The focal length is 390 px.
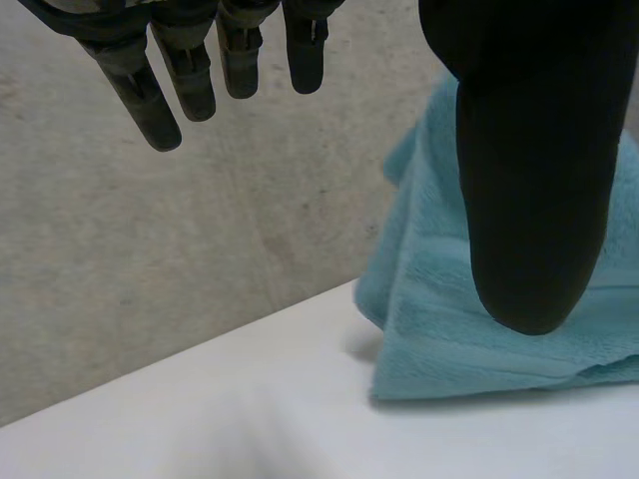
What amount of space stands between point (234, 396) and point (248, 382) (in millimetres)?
27

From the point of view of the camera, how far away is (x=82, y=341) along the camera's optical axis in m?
0.541

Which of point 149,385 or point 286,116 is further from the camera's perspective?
point 286,116

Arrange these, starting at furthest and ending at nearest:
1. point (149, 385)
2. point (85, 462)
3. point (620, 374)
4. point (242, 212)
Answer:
1. point (242, 212)
2. point (149, 385)
3. point (85, 462)
4. point (620, 374)

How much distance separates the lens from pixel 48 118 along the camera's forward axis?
0.506m

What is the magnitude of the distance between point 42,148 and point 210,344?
351 mm

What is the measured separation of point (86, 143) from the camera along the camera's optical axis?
0.526m

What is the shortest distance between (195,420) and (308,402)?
12.5cm

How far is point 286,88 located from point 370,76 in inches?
6.50

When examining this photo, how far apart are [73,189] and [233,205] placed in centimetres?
21.6

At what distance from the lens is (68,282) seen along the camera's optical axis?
0.529m

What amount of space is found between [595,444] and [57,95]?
671 millimetres

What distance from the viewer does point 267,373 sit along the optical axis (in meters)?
0.466

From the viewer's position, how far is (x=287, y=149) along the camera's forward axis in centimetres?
64.4

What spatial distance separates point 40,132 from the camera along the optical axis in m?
0.504

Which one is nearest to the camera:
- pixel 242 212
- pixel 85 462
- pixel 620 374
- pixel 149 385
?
pixel 620 374

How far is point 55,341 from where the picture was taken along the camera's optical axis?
0.528 m

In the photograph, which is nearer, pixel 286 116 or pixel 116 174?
pixel 116 174

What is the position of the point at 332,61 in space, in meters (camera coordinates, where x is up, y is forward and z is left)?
(0.310, 0.665, -0.021)

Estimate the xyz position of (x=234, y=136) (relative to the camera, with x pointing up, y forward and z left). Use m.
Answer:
(0.166, 0.607, 0.134)

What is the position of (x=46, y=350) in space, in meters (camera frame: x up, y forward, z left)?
(-0.146, 0.524, 0.370)

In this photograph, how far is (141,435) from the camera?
1.342ft

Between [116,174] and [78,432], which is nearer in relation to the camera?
[78,432]
